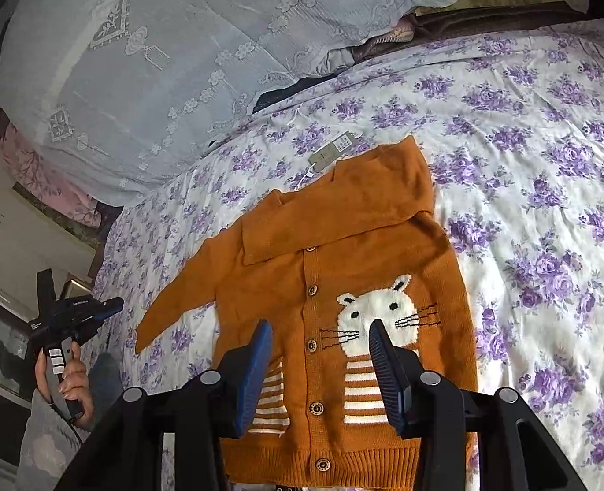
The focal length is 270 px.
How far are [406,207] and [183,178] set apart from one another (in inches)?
26.52

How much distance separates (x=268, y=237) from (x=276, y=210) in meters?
0.05

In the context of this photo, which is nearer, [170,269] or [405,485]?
[405,485]

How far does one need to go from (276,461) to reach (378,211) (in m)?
0.28

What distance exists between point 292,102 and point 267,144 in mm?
112

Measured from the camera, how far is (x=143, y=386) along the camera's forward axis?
0.39 metres

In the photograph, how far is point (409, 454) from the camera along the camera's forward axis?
148 mm

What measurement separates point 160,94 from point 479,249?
0.83 meters

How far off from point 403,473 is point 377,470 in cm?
2.2

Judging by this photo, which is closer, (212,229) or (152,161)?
(212,229)

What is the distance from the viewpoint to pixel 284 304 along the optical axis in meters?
0.31

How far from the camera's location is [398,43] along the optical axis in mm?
469

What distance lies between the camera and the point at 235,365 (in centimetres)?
8.7

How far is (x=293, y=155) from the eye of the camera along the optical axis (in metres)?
0.49

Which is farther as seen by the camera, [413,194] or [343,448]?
[413,194]

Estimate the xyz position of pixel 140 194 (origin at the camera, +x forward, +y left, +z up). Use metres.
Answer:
(0.960, 0.662, 0.213)

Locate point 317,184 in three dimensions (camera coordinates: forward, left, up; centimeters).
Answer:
(38.5, -2.2, 8.9)

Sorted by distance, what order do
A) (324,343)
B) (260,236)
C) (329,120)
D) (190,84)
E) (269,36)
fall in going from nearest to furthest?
(324,343)
(260,236)
(329,120)
(269,36)
(190,84)

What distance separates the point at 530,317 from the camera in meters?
0.15

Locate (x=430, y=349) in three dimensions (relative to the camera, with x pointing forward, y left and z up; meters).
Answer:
(0.184, -0.100, -0.081)

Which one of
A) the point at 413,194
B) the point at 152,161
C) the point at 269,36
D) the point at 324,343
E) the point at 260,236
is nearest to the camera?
the point at 324,343

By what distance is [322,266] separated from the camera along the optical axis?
301 mm

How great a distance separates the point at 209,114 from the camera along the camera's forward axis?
2.262 ft
